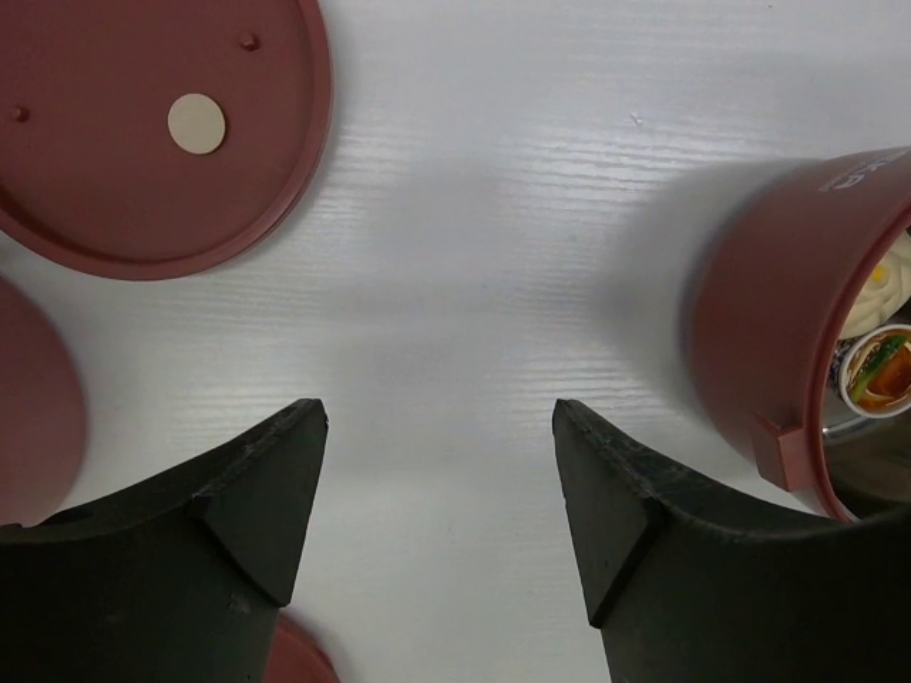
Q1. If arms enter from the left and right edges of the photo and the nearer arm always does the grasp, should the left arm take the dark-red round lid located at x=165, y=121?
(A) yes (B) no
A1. (A)

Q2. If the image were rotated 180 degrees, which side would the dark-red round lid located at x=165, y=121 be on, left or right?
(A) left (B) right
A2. (B)

